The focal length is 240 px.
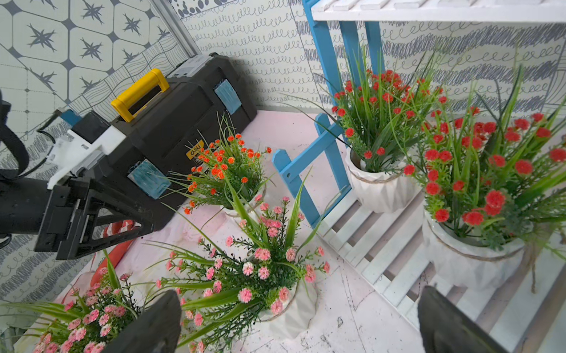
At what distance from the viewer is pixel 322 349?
30.4cm

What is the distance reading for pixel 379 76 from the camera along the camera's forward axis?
276 mm

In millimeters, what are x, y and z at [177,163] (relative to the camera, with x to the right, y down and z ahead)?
(-227, -29, 547)

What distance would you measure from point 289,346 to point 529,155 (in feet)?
1.037

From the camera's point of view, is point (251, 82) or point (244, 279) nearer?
point (244, 279)

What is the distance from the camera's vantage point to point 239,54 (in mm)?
655

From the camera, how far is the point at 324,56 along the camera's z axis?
0.889 feet

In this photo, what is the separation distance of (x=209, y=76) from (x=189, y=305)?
1.590 feet

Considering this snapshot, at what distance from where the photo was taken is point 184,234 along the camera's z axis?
1.730ft

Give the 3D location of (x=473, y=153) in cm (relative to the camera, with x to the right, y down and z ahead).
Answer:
(14.7, -1.7, 17.9)

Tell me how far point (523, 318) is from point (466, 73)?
336mm

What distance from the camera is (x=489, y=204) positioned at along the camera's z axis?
15.9 centimetres

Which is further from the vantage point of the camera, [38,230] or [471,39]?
[471,39]

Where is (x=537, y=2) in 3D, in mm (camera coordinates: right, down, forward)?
(125, -80, 108)

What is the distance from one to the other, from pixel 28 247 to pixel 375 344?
719 mm

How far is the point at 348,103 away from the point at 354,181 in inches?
4.05

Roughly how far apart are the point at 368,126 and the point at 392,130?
1.37 inches

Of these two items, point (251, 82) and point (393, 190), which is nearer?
point (393, 190)

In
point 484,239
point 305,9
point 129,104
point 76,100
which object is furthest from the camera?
point 76,100

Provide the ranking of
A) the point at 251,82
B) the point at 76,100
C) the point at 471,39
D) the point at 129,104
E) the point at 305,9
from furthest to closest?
the point at 251,82
the point at 76,100
the point at 129,104
the point at 471,39
the point at 305,9

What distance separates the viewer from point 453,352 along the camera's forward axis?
0.076 metres

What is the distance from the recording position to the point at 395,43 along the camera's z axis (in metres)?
0.412

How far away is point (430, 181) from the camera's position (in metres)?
0.190
